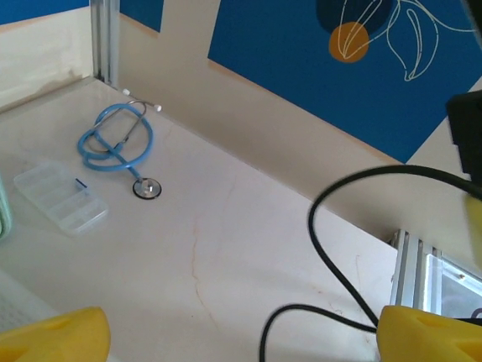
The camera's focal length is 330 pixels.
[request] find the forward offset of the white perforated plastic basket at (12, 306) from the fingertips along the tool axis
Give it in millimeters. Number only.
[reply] 150
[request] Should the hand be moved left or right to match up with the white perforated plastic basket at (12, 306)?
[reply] left
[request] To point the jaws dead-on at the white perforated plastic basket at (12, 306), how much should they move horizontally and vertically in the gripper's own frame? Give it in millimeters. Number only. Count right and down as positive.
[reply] -203, 139
